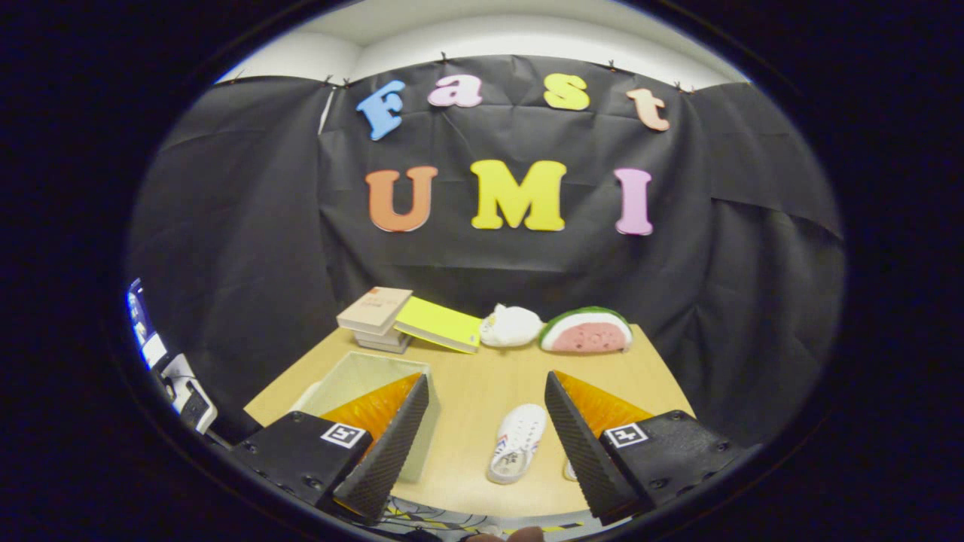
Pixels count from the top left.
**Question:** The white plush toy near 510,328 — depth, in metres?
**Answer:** 0.677 m.

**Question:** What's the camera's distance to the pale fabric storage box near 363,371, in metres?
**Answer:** 0.441 m.

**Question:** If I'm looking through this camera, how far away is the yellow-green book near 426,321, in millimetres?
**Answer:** 696 mm.

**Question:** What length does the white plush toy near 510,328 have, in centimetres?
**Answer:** 18.8 cm.

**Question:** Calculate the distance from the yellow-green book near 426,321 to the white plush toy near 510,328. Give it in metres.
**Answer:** 0.247 m.

